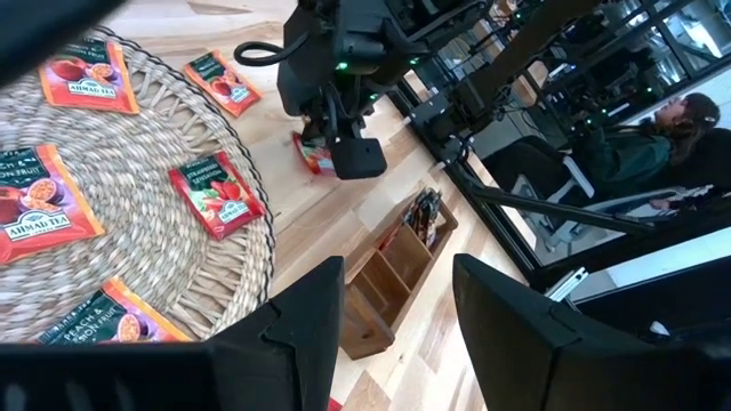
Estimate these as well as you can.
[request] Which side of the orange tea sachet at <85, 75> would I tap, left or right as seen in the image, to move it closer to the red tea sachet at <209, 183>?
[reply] left
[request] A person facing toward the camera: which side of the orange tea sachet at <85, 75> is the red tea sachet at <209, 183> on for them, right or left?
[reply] left
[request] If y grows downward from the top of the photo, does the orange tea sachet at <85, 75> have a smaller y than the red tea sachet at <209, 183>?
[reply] yes
